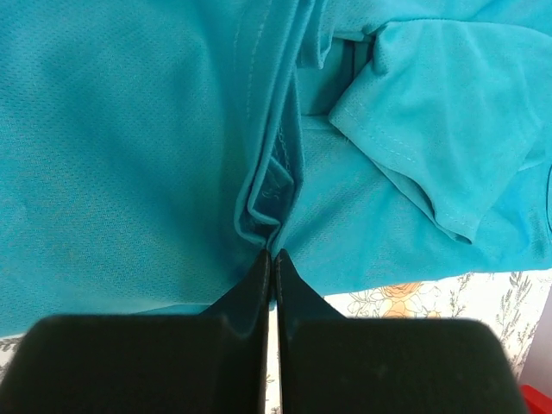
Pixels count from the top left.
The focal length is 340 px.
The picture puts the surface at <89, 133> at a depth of 125 millimetres.
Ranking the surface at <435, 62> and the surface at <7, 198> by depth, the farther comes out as the surface at <435, 62>.
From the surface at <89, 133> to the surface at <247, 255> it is 81 millimetres.
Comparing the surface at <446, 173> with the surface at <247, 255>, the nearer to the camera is the surface at <247, 255>.
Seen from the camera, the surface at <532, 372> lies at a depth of 326 millimetres.
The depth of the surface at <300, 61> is 140 millimetres.
